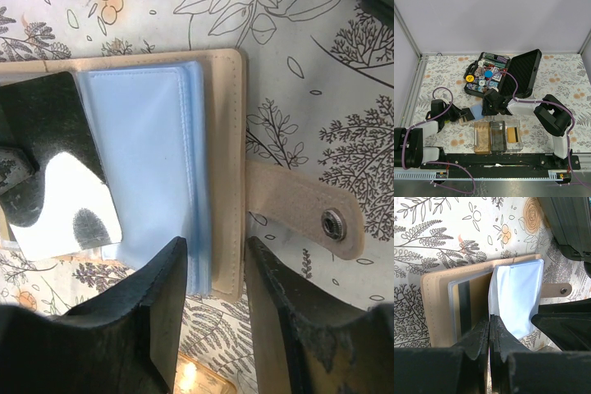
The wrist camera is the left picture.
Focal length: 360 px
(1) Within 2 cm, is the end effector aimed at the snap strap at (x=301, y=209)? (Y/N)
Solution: N.
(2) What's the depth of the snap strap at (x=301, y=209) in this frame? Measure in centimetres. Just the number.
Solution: 13.2
